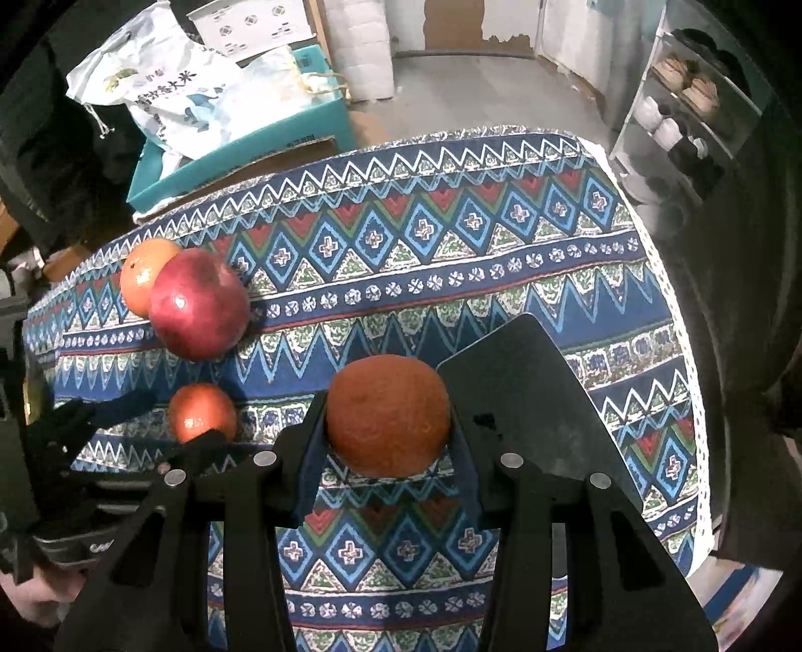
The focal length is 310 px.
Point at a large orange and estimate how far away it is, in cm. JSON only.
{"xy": [388, 413], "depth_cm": 9.0}
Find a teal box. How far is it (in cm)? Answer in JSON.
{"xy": [324, 121], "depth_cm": 32.9}
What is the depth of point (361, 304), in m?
0.20
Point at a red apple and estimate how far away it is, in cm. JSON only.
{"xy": [199, 309], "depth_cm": 15.1}
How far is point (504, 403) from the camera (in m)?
0.16
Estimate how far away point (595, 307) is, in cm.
16.8
